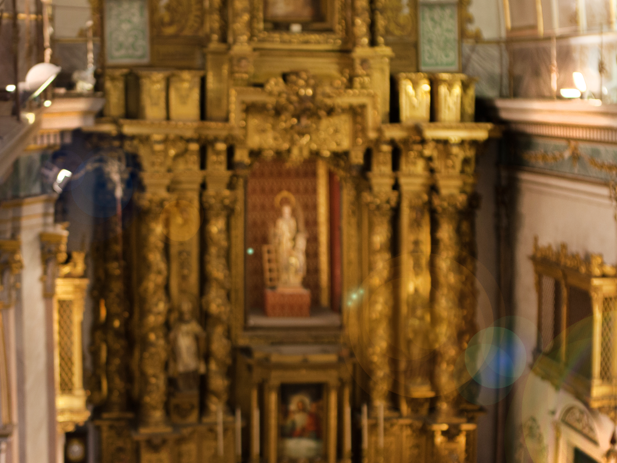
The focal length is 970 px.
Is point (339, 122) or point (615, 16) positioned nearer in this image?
point (615, 16)

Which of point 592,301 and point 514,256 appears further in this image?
point 514,256

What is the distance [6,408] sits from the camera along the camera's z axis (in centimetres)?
902

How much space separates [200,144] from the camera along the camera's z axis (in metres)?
13.3

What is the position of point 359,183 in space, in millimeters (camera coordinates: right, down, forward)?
(743, -712, 14310)

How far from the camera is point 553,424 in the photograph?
43.1 feet

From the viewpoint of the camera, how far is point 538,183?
1359 centimetres

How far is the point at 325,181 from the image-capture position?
1486 cm

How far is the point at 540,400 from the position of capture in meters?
13.6

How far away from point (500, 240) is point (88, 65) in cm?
657

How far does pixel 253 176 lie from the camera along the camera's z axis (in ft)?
48.3

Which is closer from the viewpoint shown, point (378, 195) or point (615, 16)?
point (615, 16)

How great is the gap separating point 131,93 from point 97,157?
1.01m

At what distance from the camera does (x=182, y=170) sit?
13156mm

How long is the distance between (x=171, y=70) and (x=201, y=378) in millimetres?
4348

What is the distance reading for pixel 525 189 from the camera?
46.1 feet

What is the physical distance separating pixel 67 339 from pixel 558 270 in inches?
254

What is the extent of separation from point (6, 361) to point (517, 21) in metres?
8.79

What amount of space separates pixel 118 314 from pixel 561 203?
6197 millimetres

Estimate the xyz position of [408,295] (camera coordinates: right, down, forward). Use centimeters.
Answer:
(141, 91, 1374)

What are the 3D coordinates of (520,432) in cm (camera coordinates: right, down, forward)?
(307, 293, 1419)
